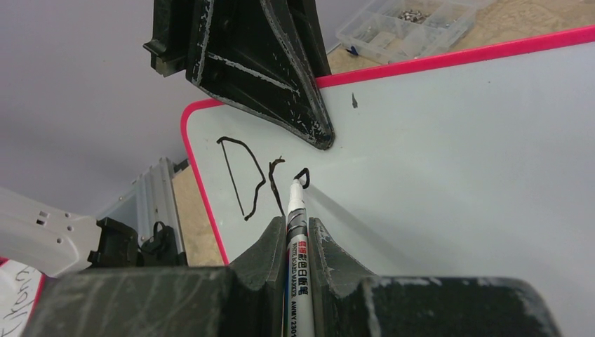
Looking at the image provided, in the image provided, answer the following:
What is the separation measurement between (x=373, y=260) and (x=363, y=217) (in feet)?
0.091

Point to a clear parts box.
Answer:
(408, 24)

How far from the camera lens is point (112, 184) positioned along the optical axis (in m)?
0.664

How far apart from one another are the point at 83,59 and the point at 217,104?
0.457 m

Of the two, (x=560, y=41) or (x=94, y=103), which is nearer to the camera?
(x=560, y=41)

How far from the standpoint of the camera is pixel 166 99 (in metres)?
0.600

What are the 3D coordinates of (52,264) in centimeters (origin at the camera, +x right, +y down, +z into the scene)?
(-27.9, 10.2, 33.6)

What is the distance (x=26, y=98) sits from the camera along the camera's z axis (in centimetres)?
50.2

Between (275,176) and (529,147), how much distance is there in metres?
0.134

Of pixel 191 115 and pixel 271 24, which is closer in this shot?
pixel 271 24

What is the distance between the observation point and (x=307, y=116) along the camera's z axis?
0.532 feet

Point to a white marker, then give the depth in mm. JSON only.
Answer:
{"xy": [297, 246], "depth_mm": 118}

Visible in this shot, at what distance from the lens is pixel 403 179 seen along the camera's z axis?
6.22 inches

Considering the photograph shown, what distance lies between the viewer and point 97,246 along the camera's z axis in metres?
0.368

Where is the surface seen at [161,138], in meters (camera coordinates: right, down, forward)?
(-0.303, -0.074, 0.648)

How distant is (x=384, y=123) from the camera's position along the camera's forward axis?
0.153m

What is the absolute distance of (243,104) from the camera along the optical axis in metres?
0.168

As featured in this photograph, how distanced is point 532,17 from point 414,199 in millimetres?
444

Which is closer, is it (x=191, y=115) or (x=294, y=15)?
(x=294, y=15)
